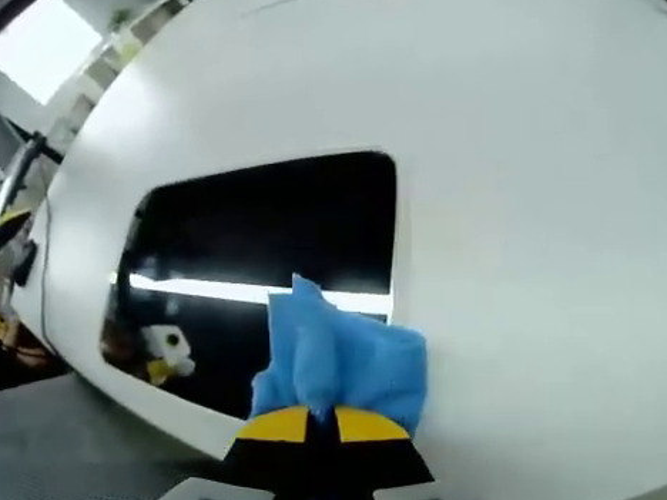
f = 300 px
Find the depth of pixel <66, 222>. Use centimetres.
32.1cm
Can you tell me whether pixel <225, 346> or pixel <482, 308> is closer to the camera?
pixel <482, 308>
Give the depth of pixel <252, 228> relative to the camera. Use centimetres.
17.8cm
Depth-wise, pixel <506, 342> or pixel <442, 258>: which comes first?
pixel <506, 342>
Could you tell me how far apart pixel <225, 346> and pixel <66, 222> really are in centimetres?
39.8cm
